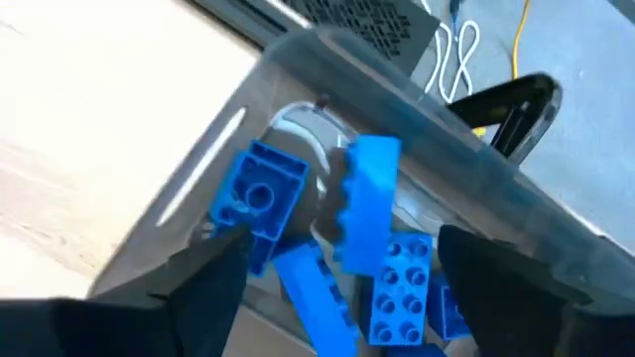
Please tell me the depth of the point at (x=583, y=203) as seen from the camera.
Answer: Around 1.134 m.
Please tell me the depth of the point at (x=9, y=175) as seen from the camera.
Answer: Around 0.164 m.
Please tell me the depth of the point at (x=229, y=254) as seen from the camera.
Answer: Around 0.082 m.
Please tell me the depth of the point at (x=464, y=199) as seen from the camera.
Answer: Around 0.199 m.
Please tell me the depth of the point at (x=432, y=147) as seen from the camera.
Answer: Around 0.178 m.
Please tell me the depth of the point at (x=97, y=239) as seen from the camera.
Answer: Around 0.172 m.
